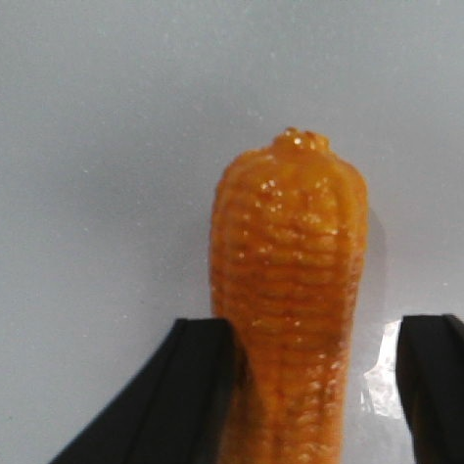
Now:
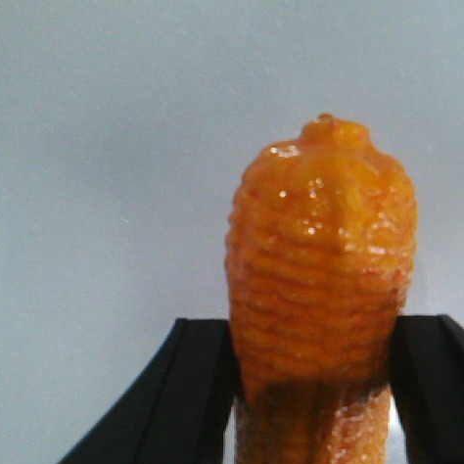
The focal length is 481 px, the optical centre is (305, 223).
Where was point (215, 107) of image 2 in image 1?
[146, 35]
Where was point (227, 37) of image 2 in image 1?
out of view
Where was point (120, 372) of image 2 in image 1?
[67, 336]
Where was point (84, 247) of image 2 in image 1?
[18, 200]
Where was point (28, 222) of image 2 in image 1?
out of view
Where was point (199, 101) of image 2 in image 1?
[128, 29]
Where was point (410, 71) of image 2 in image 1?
out of view
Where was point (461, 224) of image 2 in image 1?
[421, 148]
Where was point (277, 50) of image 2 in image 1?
out of view
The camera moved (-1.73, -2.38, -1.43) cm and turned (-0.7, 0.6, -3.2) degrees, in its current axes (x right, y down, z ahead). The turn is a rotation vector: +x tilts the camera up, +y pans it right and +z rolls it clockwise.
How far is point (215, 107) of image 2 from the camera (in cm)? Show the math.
In image 1: (146, 35)
Lens distortion: small
Corrected for the turn = (146, 35) rotated by (0.7, -0.6, 3.2) degrees = (151, 19)
Disparity in y = 19 - 107 = -88 px
Pixels from centre = 19 - 223 = -204 px
Depth = (focal length · move down - pixels from centre · move ahead) / disparity = (481 · (-2.38) - (-204) · (-1.43)) / (-88) = (-1144.78 - 291.72) / (-88) = -1436.5 / (-88) = 16.3 cm
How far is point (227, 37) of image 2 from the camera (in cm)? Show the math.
In image 1: out of view, so can't triangulate
Estimated depth ≈ 16.0 cm
